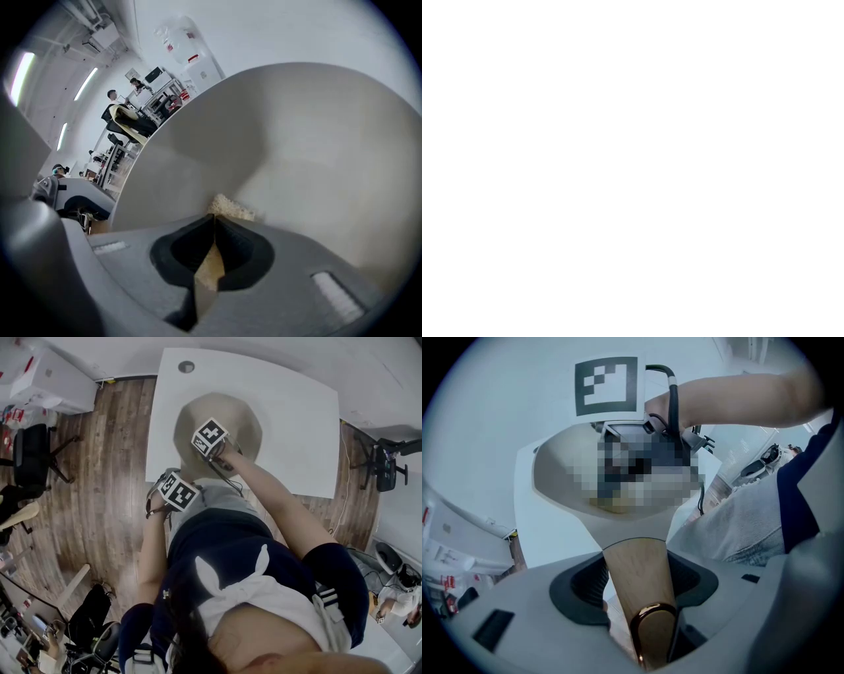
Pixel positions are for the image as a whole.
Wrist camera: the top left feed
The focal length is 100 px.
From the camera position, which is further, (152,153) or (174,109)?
(174,109)

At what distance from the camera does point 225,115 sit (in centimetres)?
10.5

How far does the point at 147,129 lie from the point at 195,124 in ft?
4.47

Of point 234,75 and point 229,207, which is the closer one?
point 234,75

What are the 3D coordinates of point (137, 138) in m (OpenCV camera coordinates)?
(-0.893, -0.327, 1.039)

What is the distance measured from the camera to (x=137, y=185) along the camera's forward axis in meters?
0.09

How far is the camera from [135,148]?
263.3cm

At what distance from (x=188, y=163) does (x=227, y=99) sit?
85 mm

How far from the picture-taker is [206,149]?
11.7 cm

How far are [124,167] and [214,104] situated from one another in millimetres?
4178

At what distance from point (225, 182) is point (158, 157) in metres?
0.09

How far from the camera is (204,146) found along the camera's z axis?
0.12 metres

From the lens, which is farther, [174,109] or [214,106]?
[174,109]

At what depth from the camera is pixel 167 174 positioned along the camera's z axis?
10.8cm

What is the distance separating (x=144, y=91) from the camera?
1.65m

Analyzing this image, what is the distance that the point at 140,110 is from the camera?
1.76 m

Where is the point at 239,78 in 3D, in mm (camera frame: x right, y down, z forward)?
(29, -91, 83)

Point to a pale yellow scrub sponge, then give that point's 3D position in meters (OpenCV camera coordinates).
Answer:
(231,207), at (0.026, 0.053, 0.120)
